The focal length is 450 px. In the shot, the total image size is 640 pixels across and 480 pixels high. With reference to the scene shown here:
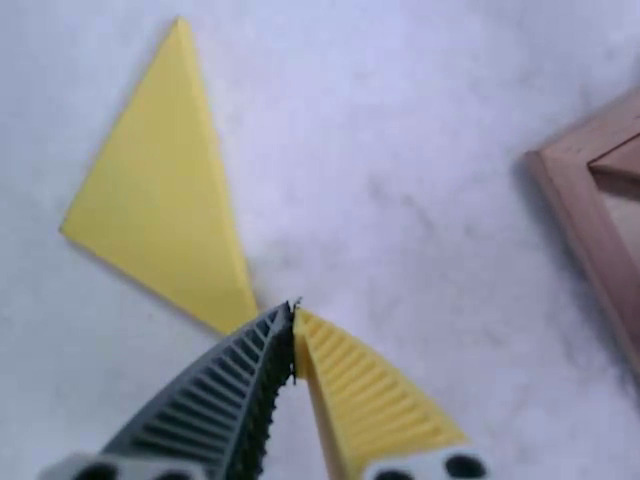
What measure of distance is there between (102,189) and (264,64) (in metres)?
0.058

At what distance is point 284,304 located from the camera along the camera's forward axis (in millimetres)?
131

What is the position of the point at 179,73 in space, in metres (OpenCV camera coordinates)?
(-0.038, -0.045, 0.123)

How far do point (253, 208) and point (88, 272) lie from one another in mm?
54

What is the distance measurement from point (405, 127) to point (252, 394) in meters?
0.085

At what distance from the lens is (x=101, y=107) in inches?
5.12

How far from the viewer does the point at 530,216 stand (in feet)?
0.447

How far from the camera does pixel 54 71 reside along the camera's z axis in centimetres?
12.8

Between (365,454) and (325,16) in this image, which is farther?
(325,16)

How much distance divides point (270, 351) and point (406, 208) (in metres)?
0.059

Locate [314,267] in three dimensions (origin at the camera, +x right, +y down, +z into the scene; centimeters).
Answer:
(-0.2, 0.8, 13.9)

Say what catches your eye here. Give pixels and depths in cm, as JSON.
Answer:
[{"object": "yellow triangle", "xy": [159, 190], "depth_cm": 12.8}]

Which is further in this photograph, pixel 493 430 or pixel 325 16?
pixel 493 430

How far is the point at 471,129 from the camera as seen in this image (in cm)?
13.2

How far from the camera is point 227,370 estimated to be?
0.101m

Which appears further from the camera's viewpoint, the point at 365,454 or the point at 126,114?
the point at 126,114

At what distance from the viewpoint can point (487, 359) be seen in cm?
14.4

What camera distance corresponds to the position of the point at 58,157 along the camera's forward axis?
13.2cm
